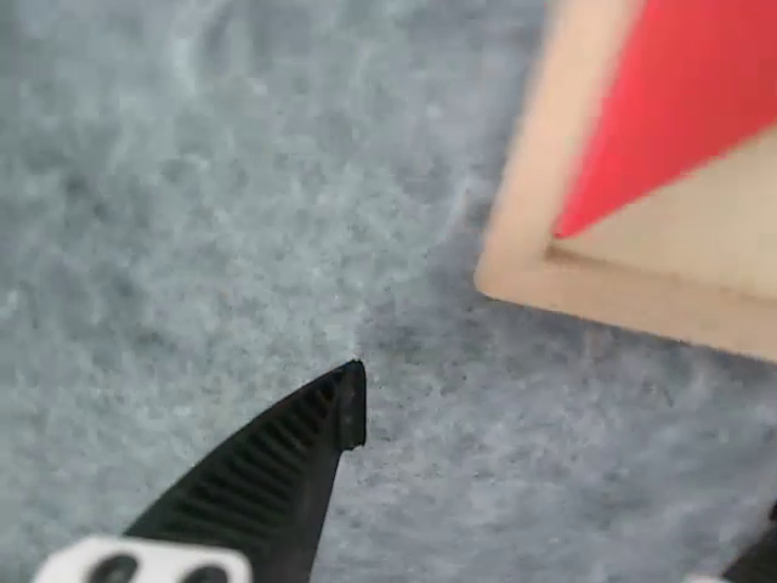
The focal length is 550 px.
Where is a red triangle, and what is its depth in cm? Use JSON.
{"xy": [695, 88], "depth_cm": 9.3}
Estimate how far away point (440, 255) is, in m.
0.115
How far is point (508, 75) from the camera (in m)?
0.099
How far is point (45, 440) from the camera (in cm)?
14.3
